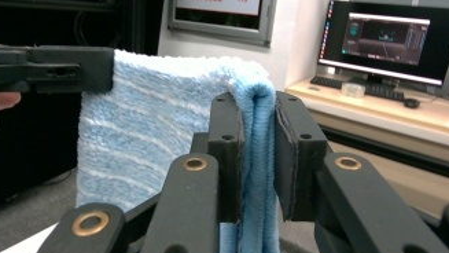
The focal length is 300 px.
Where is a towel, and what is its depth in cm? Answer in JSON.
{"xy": [140, 120], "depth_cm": 17.3}
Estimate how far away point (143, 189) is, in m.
0.177
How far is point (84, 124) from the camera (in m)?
0.178
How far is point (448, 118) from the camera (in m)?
1.172
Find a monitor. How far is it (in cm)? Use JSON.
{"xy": [387, 40], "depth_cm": 147.8}
